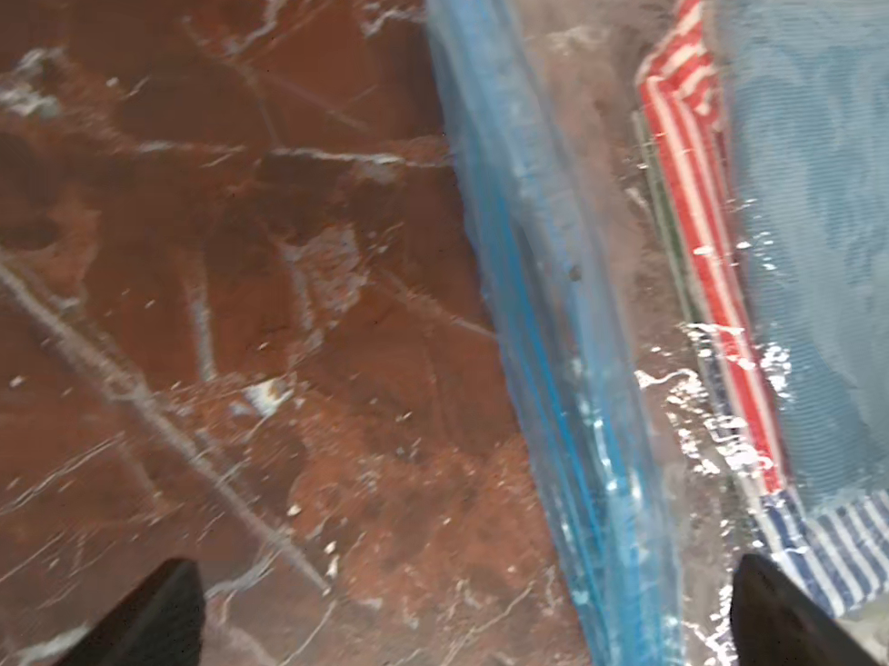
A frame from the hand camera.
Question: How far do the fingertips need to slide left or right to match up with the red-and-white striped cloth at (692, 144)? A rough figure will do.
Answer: 91 mm right.

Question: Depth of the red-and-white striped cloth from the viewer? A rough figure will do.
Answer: ~240 mm.

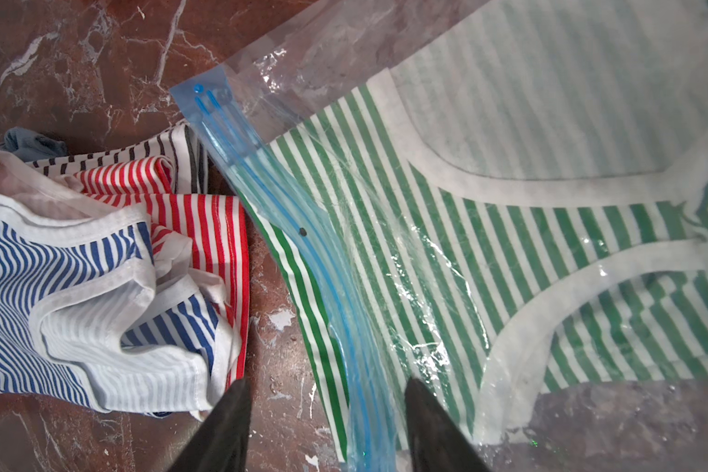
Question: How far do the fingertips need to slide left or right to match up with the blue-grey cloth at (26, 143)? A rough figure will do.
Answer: 289 mm left.

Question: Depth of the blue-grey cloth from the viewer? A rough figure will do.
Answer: ~297 mm.

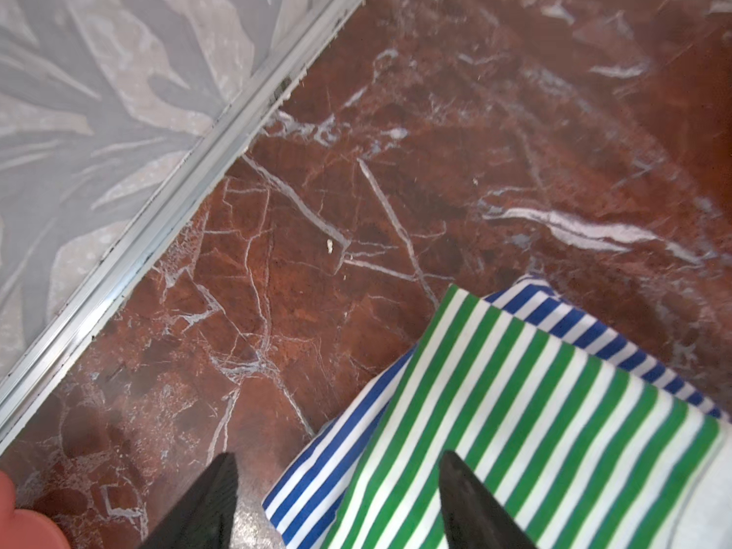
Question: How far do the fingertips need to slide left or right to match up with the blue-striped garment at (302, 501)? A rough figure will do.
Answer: 16 mm left.

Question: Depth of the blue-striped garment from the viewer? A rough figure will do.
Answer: ~162 mm.

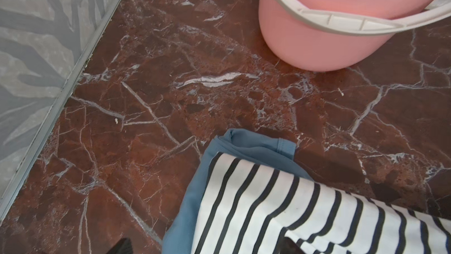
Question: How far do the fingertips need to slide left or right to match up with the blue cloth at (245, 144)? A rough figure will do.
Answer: 52 mm right.

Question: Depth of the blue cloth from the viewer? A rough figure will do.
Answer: ~239 mm.

